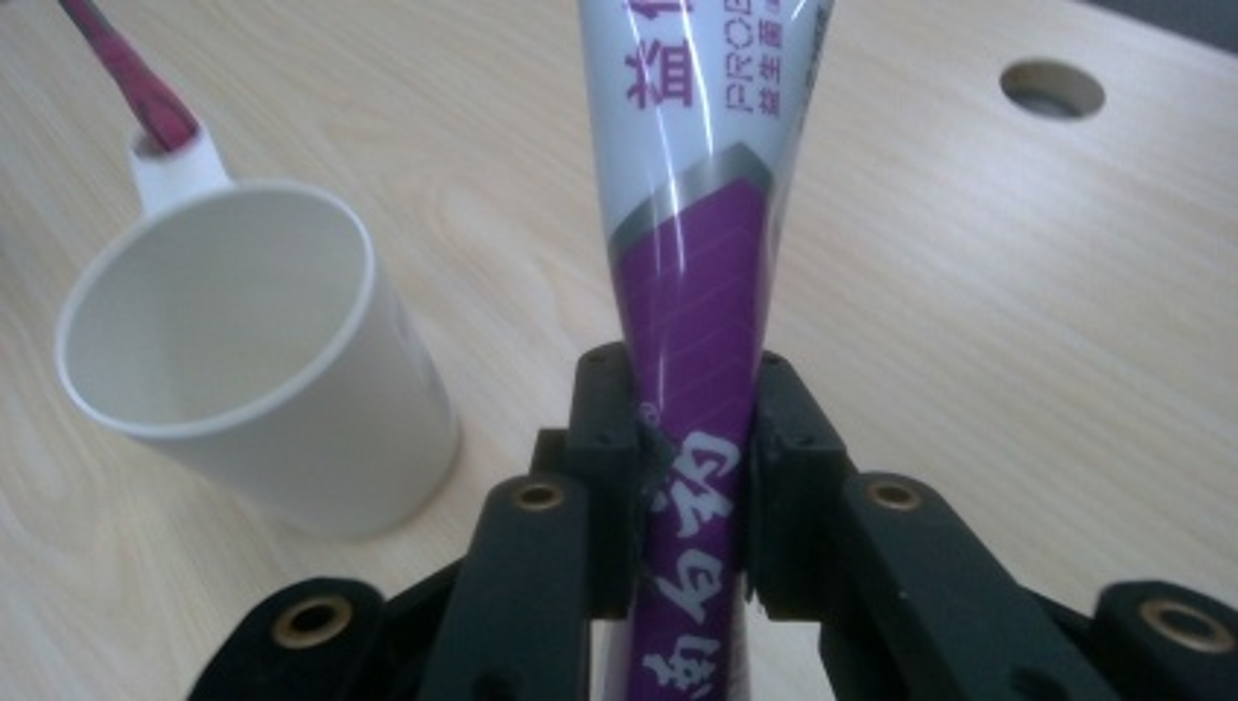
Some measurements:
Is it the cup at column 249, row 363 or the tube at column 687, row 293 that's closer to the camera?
The tube.
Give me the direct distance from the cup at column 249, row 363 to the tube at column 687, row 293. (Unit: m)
0.187m.
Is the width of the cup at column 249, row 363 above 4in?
No.
